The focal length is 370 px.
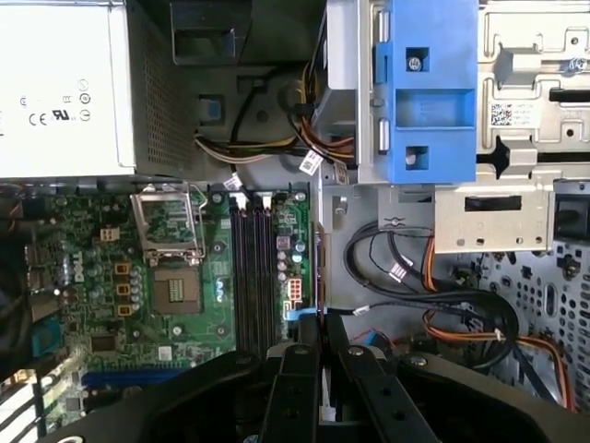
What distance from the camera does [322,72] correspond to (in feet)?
0.646

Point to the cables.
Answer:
[396, 267]

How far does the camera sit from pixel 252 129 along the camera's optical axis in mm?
319

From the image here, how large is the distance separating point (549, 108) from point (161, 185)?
0.254 metres

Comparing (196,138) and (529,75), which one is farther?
(196,138)

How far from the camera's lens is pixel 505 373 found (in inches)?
11.14

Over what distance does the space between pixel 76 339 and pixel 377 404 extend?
0.325 meters

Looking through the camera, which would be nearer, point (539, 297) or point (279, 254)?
point (539, 297)

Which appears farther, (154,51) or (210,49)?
(154,51)

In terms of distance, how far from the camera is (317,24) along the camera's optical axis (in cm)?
21.0

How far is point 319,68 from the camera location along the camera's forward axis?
0.206 metres

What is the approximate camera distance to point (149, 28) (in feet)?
0.623

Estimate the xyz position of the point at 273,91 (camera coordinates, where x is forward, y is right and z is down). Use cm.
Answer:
(31.8, -2.0, -11.7)

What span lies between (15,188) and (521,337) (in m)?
0.371

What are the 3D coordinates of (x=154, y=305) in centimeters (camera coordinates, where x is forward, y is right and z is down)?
(32.0, -12.5, 7.0)

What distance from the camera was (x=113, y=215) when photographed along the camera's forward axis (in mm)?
312

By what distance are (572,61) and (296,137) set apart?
7.38 inches

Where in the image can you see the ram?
[321,267]

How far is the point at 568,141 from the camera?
0.580 feet
